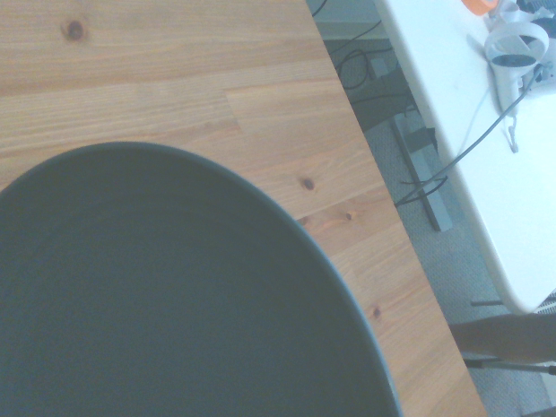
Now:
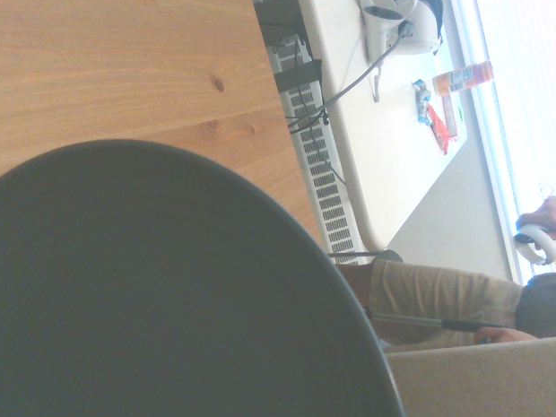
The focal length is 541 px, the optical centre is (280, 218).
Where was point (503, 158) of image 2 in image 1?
out of view
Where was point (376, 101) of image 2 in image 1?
[514, 152]
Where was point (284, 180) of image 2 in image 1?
[389, 258]
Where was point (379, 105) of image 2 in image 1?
[520, 155]
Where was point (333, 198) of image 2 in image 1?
hidden
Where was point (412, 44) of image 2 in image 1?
[551, 85]
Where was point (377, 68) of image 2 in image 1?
[512, 118]
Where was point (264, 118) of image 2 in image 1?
[363, 202]
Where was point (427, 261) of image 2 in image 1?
out of view
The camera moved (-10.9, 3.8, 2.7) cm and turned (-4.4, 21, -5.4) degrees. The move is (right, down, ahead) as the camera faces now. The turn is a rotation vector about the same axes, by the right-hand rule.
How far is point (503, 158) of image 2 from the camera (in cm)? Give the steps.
In image 1: out of view, so can't triangulate
Depth by eye ~ 207.3 cm
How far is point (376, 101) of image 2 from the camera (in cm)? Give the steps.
In image 1: (514, 152)
Lens distortion: small
Corrected for the turn = (514, 152) rotated by (4.4, -21, 5.4) degrees = (311, 128)
Parallax in x = 311 - 376 = -65 px
Pixels from centre = 311 - 280 = 31 px
Depth = (focal length * move right - pixels from centre * move ahead) / parallax = (541 * (-10.9) - 31 * 2.7) / (-65) = (-5896.9 - 83.7) / (-65) = -5980.6 / (-65) = 92.0 cm
